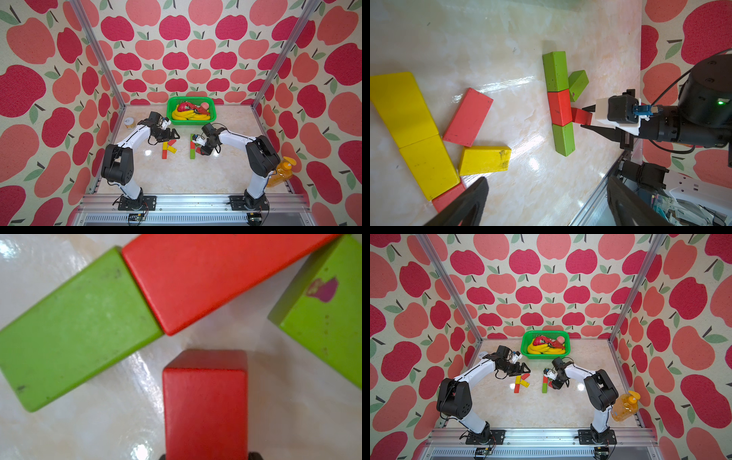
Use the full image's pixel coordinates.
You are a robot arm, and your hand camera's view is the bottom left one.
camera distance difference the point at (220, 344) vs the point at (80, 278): 2.4 cm
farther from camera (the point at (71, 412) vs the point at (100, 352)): the point at (71, 412)
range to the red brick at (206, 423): 7.6 cm
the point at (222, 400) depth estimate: 7.4 cm
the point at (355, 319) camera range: 5.8 cm
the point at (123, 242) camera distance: 10.3 cm
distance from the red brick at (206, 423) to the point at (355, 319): 5.4 cm
